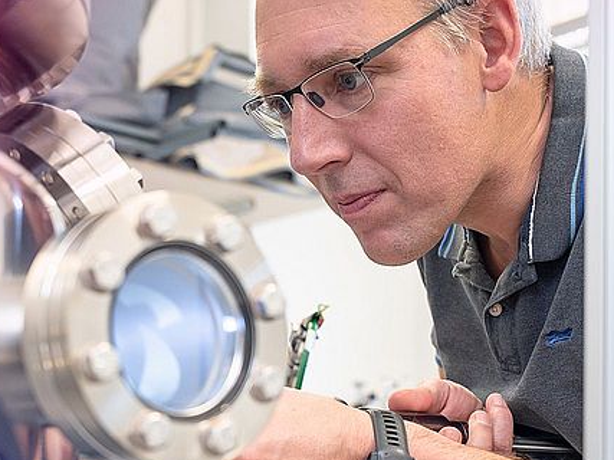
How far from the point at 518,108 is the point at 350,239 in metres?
3.80

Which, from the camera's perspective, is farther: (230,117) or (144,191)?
(230,117)

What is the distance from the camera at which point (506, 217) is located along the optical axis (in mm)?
1261

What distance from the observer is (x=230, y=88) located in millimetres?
2924

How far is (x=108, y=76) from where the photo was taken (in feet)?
8.02

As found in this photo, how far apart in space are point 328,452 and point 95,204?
1.06ft

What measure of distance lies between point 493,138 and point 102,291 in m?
0.88

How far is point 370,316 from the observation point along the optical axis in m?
4.94

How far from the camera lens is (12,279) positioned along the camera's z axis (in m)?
0.44

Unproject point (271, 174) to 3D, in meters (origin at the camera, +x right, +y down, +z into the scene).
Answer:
(-0.10, -0.15, 3.46)

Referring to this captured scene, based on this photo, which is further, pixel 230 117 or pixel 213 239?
pixel 230 117

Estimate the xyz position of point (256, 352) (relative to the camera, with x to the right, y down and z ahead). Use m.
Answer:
(-0.02, 0.04, 0.42)

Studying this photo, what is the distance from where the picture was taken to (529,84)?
1.28 meters

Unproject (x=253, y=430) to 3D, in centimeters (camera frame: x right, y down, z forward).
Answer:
(-2, 7, 42)

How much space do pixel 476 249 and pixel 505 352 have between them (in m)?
0.14

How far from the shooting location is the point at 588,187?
1.69 feet

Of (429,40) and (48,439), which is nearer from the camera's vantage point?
(48,439)

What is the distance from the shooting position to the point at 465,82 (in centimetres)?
121

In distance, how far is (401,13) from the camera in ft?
3.83

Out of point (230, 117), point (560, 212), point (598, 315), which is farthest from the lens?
point (230, 117)

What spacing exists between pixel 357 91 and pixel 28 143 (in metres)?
0.66

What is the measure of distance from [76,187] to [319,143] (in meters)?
0.69

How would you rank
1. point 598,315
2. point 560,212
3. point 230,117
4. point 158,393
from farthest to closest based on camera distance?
point 230,117, point 560,212, point 598,315, point 158,393
